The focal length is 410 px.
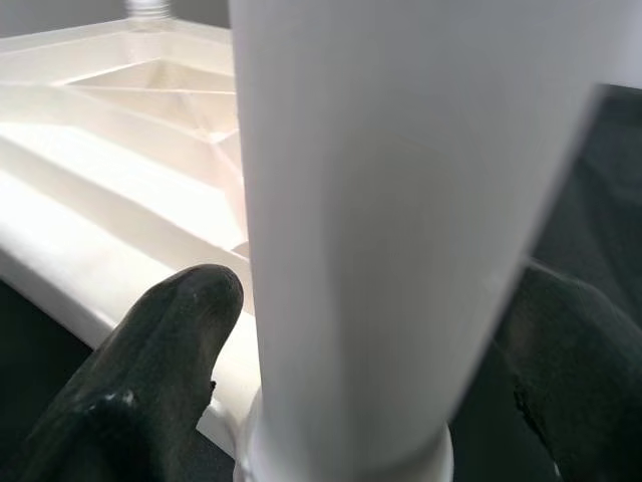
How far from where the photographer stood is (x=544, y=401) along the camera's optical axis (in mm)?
69

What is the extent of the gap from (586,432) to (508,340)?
0.018 meters

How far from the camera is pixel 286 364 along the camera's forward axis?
0.238 ft

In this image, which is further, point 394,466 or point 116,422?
point 394,466

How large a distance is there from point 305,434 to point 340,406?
0.013m

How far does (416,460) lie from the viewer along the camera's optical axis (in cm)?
7.9

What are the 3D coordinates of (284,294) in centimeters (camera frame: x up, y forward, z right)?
(-1.0, 6.6, -0.6)

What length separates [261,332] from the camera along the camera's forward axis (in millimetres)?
79

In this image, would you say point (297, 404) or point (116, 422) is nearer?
point (116, 422)

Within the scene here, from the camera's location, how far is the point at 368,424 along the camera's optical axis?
0.228 ft

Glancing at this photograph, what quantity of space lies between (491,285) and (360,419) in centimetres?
3.2

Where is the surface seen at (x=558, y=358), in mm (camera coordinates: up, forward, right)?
(-20, 67, 40)

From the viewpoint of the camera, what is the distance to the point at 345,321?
0.197 ft

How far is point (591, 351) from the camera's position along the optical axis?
6.2cm

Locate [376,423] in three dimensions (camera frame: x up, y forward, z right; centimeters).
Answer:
(-3.2, 6.9, 1.0)

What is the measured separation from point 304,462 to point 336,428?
14 mm

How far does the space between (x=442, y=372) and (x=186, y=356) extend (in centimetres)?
4.3

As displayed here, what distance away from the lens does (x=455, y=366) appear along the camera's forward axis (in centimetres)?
7.2

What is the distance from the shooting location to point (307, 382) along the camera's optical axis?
0.070 m

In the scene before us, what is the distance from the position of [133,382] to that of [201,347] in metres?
0.014
